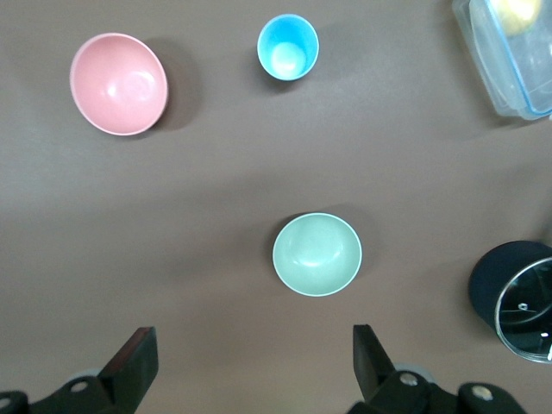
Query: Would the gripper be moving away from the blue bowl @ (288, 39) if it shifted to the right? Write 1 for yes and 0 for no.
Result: 0
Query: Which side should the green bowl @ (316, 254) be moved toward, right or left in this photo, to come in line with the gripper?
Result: left
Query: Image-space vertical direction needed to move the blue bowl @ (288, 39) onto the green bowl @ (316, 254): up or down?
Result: down
